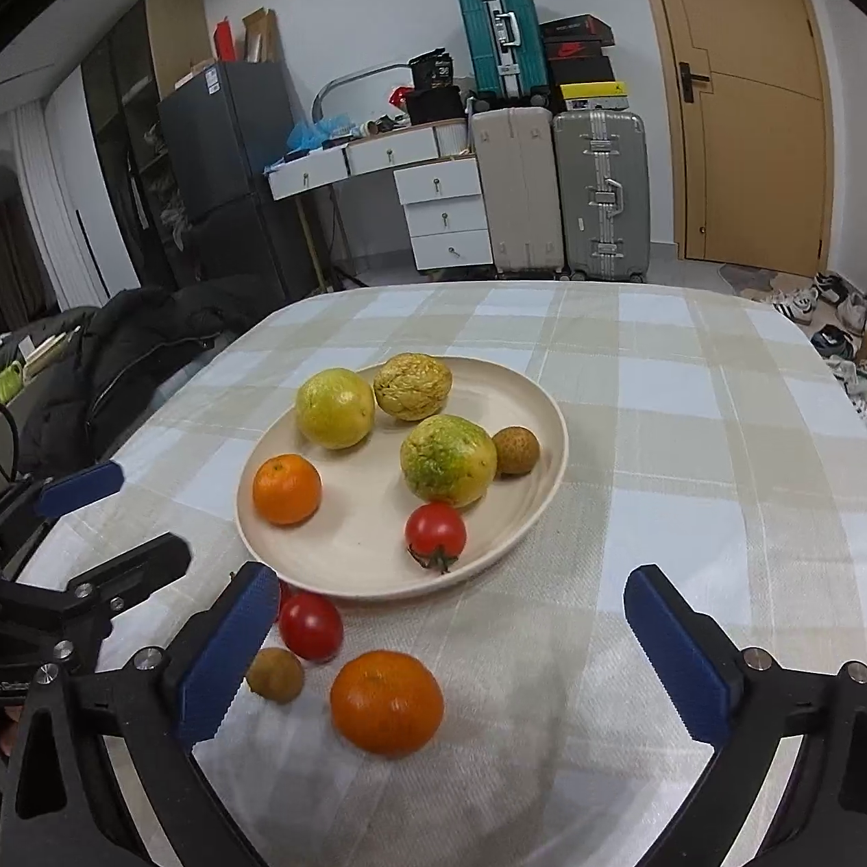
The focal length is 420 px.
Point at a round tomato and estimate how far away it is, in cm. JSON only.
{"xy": [434, 532], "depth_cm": 20.1}
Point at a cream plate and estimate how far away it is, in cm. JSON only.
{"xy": [543, 404], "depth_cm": 27.3}
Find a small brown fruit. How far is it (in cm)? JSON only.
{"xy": [275, 674], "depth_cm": 15.9}
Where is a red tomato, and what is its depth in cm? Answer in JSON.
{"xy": [311, 624], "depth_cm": 17.3}
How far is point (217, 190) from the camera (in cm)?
212.4
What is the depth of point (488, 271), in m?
2.23
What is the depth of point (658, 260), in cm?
249.0
